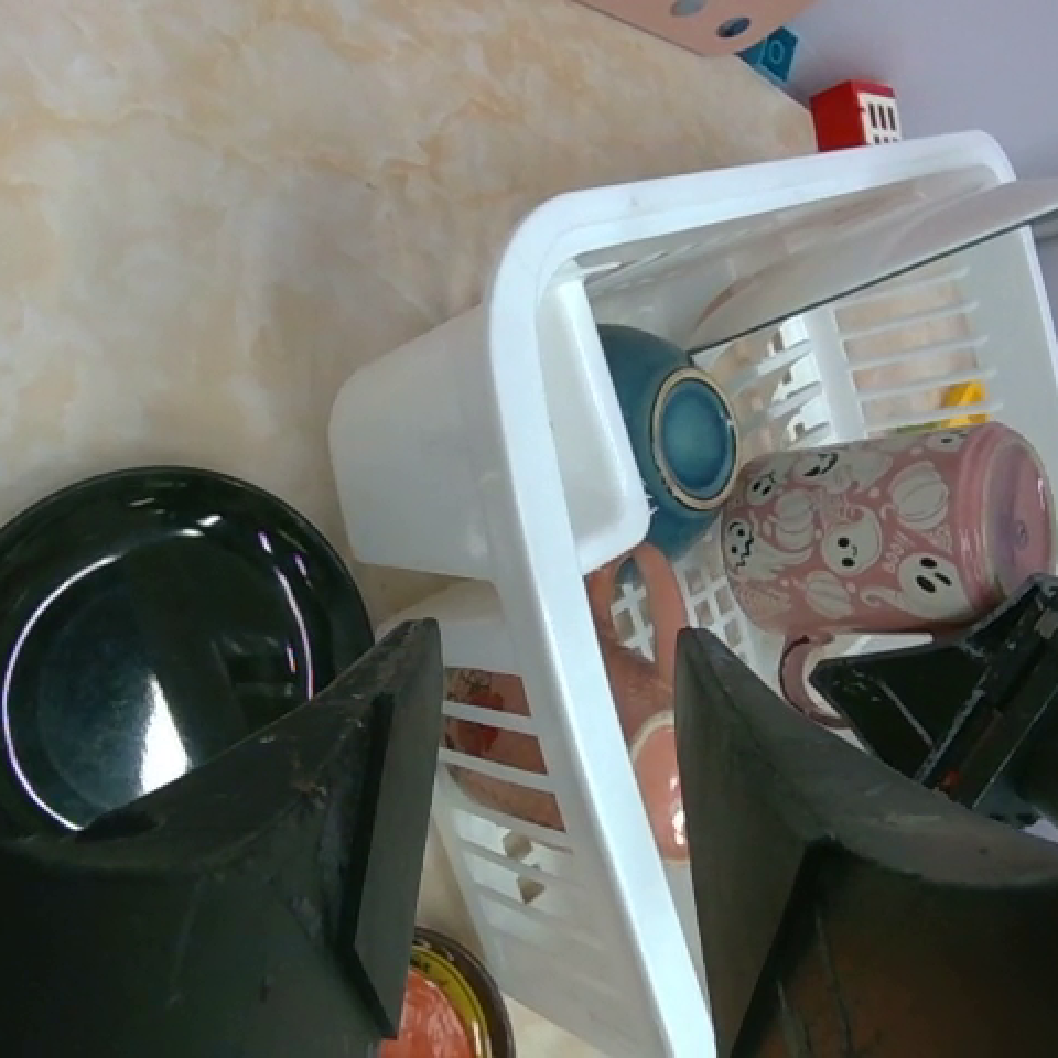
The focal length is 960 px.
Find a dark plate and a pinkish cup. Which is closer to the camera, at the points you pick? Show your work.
Dark plate: at (148, 618), depth ~ 31.2 cm
Pinkish cup: at (889, 530), depth ~ 37.5 cm
Compare the depths: 31.2 < 37.5
Closer to the camera: dark plate
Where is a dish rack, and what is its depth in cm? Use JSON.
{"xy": [486, 474], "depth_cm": 25.8}
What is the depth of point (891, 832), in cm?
7.2
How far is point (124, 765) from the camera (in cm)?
30.4
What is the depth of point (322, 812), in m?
0.079
